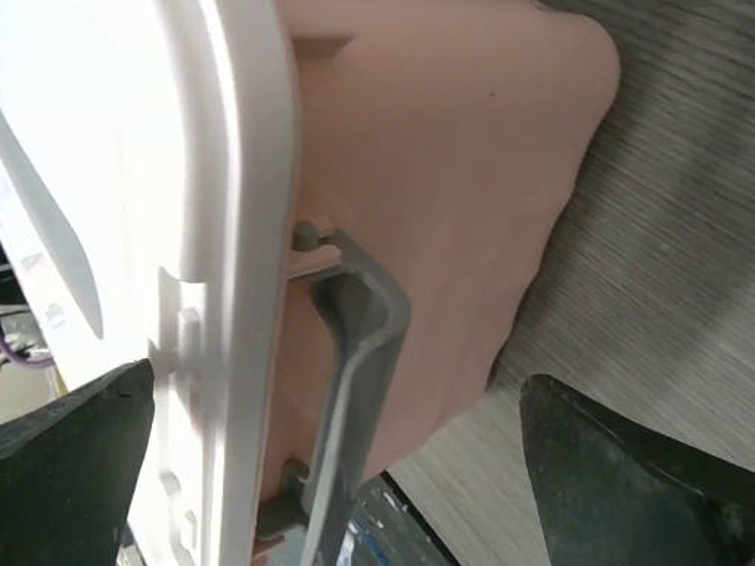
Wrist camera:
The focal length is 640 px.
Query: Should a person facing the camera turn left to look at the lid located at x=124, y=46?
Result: No
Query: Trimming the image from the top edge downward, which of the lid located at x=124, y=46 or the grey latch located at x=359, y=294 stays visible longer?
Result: The grey latch
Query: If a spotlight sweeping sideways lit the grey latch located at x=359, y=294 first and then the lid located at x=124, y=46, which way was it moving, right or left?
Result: Left
